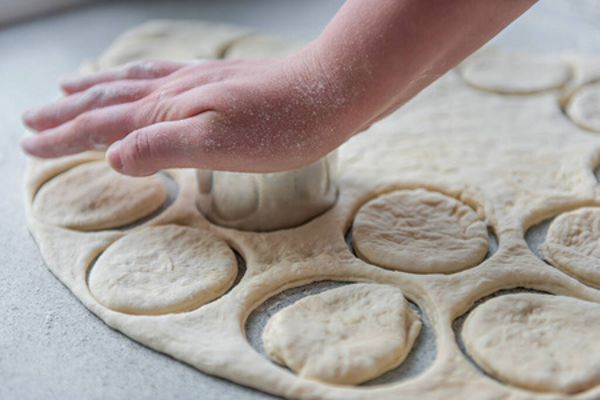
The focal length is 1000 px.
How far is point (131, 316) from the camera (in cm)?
46.3
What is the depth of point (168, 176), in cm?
57.4
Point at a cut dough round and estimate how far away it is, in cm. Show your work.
Pixel: (343, 334)
Edge pixels: (264, 346), (420, 323)
Size in pixels = sqrt((420 - 264)^2 + (346 - 323)^2) = 158 px
Real size ≈ 7.0 cm
Distance = focal length * real size / size in pixels = 1000 * 7.0 / 158 = 44.3 cm
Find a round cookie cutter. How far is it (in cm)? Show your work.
Pixel: (267, 196)
Edge pixels: (196, 204), (336, 188)
Size in pixels = sqrt((336 - 196)^2 + (204 - 188)^2) = 141 px
Real size ≈ 7.2 cm
Distance = focal length * real size / size in pixels = 1000 * 7.2 / 141 = 51.1 cm
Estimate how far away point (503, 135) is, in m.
0.593
